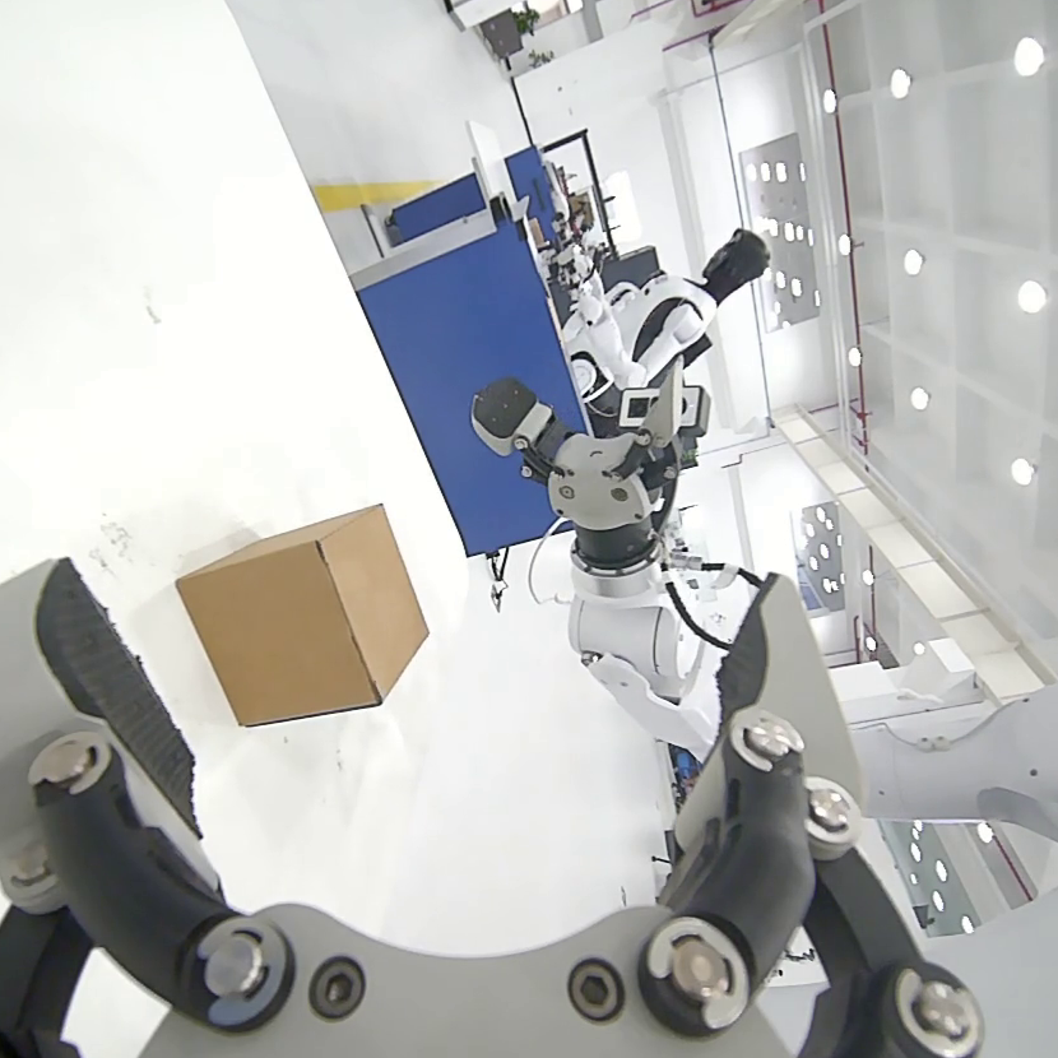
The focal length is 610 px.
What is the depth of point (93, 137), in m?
0.30
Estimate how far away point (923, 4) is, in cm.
458.1
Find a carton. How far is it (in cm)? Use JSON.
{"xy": [304, 629], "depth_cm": 28.3}
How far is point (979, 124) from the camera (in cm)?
455.6
